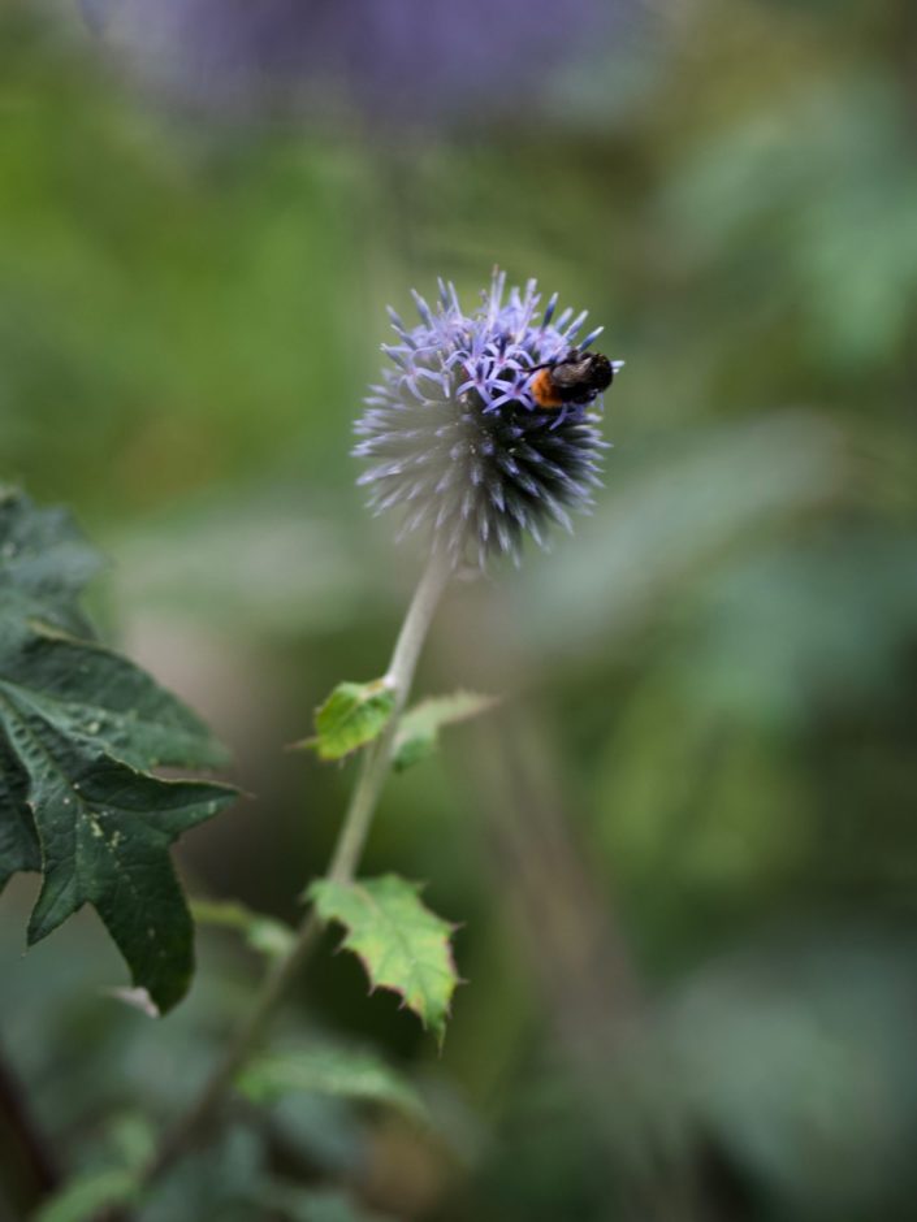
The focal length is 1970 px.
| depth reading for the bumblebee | 10.9 inches |
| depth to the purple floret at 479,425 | 11.4 inches |
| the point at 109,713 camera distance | 12.0 inches |
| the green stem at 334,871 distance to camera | 12.4 inches |
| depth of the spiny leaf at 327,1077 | 12.9 inches |
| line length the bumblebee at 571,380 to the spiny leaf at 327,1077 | 5.0 inches |
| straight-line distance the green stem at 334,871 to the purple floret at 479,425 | 3.0 inches |
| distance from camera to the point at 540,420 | 11.3 inches |
